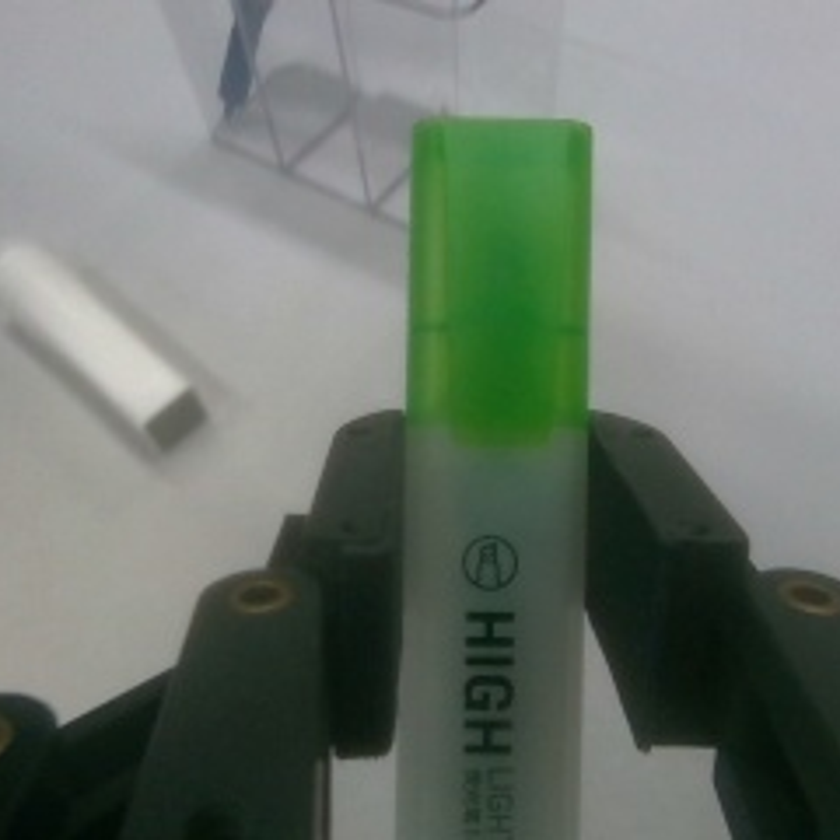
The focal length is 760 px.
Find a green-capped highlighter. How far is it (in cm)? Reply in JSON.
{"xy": [502, 169], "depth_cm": 8.4}
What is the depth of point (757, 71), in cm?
30.3
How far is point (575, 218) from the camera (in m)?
0.085
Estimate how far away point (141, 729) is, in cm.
6.4
